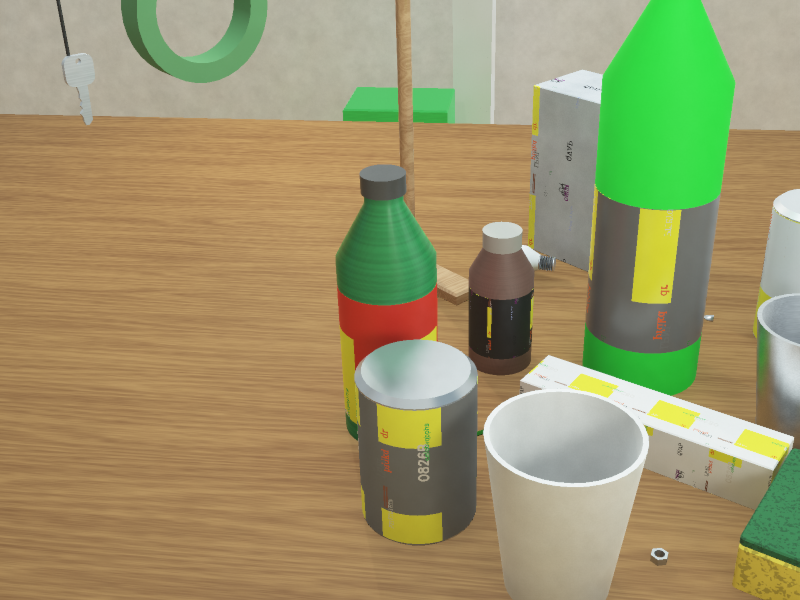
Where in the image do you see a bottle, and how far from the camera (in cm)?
(500, 302), 76.4 cm

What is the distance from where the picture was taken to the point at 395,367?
0.607 meters

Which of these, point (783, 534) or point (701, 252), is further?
point (701, 252)

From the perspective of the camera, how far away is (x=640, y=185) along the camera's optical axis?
0.685m

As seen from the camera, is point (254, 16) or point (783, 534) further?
point (254, 16)

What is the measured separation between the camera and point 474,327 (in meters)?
0.788

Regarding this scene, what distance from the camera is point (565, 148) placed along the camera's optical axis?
0.912m

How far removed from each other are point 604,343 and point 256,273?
359 millimetres

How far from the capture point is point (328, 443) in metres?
0.725

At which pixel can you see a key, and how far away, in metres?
[80,80], 0.675 metres

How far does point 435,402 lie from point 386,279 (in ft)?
0.350

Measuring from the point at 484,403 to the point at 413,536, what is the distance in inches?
6.54

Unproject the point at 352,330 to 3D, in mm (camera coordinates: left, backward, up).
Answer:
(32, -680, -21)

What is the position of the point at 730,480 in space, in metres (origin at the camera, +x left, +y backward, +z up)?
(-0.213, -0.651, -0.116)

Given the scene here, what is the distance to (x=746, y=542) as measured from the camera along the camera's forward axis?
57.0 centimetres

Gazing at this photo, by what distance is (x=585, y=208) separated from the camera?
919 millimetres

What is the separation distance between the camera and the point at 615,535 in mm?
546

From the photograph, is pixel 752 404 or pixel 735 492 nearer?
pixel 735 492

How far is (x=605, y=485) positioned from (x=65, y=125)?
3.489ft
